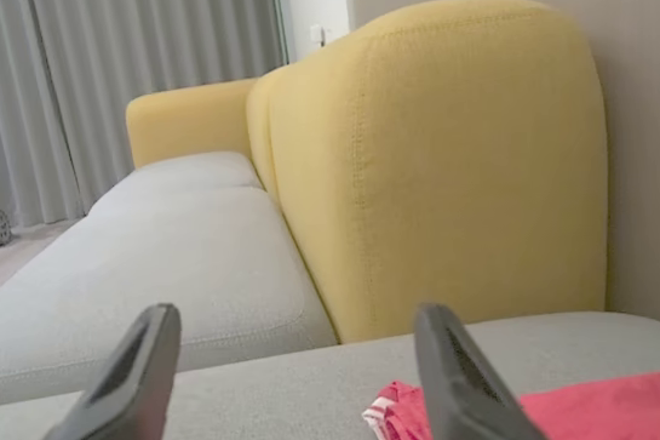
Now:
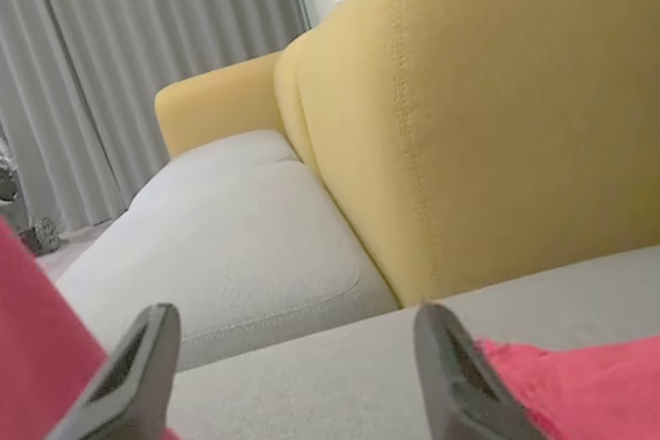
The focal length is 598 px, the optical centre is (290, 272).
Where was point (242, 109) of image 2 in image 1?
[212, 129]
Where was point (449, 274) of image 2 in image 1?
[385, 317]
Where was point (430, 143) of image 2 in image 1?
[379, 198]
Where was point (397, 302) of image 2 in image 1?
[337, 337]
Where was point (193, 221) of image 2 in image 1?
[151, 236]
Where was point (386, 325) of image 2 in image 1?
[323, 357]
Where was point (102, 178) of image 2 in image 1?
[63, 177]
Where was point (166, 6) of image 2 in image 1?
[149, 18]
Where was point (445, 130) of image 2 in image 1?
[393, 188]
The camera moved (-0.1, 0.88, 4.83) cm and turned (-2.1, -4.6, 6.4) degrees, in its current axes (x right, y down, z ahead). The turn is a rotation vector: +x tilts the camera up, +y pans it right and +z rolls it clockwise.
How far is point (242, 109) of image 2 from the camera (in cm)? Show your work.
Same point in image 1: (212, 129)
Lens distortion: small
Without the rotation = (212, 129) rotated by (2.1, 4.6, -6.4) degrees = (243, 114)
Disparity in y = 114 − 109 = 5 px, too small to triangulate
Estimated depth ≈ 285.5 cm
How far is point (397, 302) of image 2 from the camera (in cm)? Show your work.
Same point in image 1: (337, 337)
Lens distortion: small
Without the rotation = (337, 337) rotated by (2.1, 4.6, -6.4) degrees = (391, 307)
Disparity in x = 391 − 397 = -6 px, too small to triangulate
Estimated depth ≈ 74.7 cm
